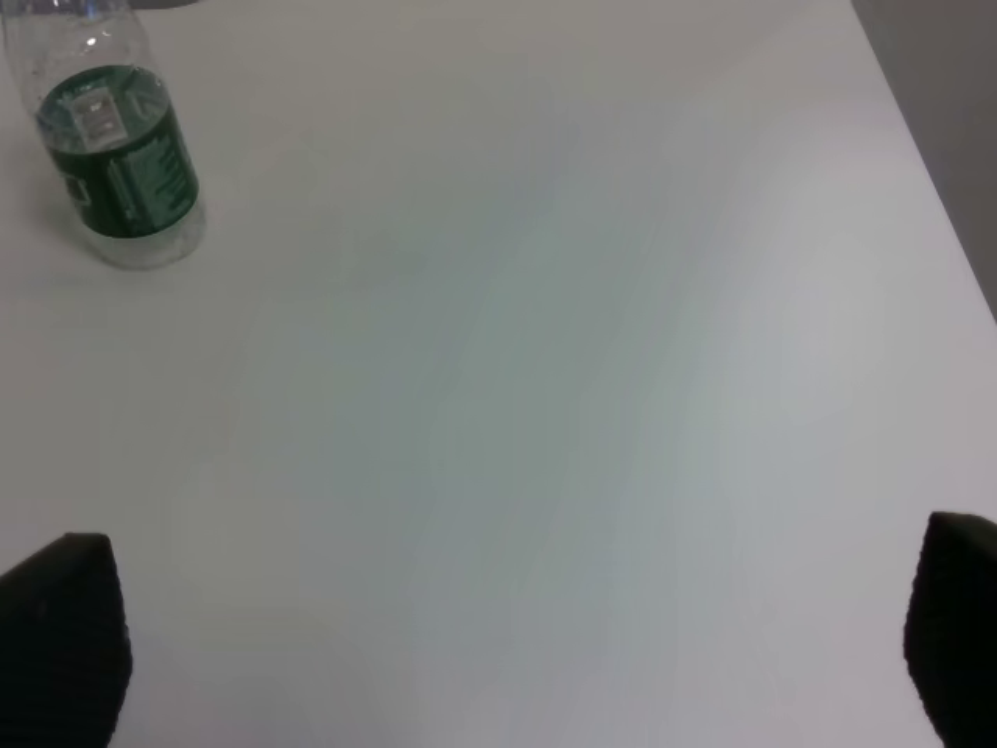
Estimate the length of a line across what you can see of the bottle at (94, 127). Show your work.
Actual size ≈ 5.1 cm
Edges: (46, 146), (170, 99)
Size in pixels = √((170 - 46)² + (146 - 99)²) = 133 px
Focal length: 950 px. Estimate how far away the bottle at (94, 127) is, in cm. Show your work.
Depth = focal length × actual size / size in pixels = 950 × 5.1 / 133 = 36.4 cm
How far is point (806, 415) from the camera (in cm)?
42.4
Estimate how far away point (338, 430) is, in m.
0.400
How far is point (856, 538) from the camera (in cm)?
38.7
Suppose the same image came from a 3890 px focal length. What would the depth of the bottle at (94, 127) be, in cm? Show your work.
Depth = focal length × actual size / size in pixels = 3890 × 5.1 / 133 = 149.2 cm
